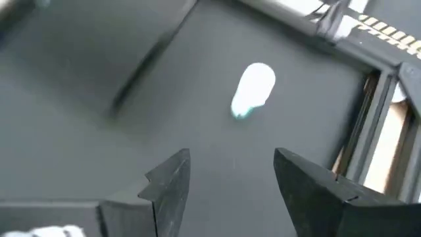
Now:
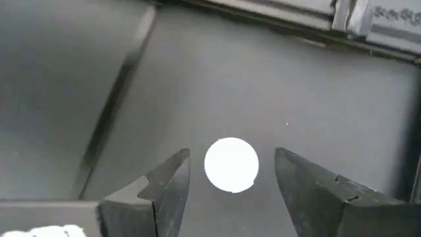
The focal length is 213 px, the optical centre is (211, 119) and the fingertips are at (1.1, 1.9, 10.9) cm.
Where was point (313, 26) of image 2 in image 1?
[303, 31]
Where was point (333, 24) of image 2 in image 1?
[318, 31]
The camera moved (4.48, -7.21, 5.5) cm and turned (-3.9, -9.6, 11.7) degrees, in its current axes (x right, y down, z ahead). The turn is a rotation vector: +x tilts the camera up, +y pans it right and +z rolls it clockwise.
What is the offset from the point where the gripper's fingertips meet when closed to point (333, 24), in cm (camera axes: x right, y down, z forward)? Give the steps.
Match in image 1: (318, 31)
Lens distortion: small
Without the rotation = (318, 31) rotated by (3.9, 9.6, -11.7) degrees = (347, -24)
Shift in y = -24 - 24 = -48 px
Pixels from centre = -24 - 119 = -143 px
Depth = (focal length * move down - pixels from centre * move ahead) / shift = (213 * (-7.21) - (-143) * 5.5) / (-48) = (-1535.73 - (-786.5)) / (-48) = -749.23 / (-48) = 15.6 cm
Right of the camera = (x - centre x) * depth / focal length = (333 - 211) * 15.6 / 213 = 8.9 cm
Down from the camera = (y - centre y) * depth / focal length = (24 - 119) * 15.6 / 213 = -7.0 cm
Offset = (right, down, depth) - fingertips = (8.9, -7.0, 15.6) - (1.1, 1.9, 10.9) = (7.8, -8.9, 4.7) cm
Between the fingers? no
